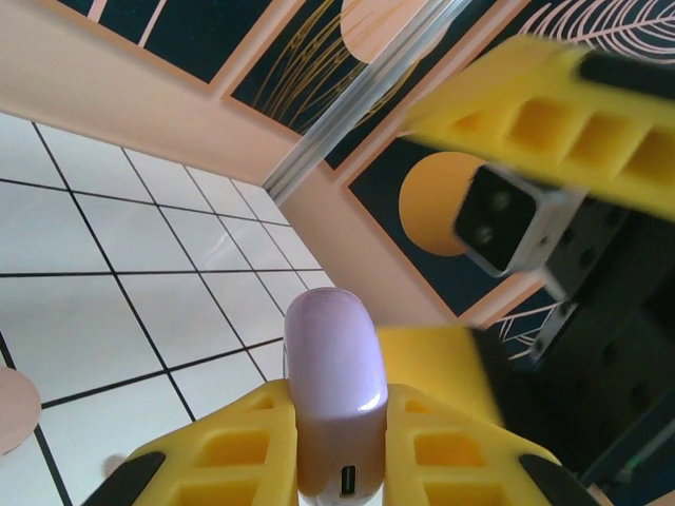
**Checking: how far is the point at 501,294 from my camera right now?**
Maybe 664 millimeters.

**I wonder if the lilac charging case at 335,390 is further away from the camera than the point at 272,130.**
no

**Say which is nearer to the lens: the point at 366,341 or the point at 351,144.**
Pretty sure it's the point at 366,341.

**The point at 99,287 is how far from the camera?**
Approximately 336 millimeters.

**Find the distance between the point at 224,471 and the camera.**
Looks like 61 millimeters.

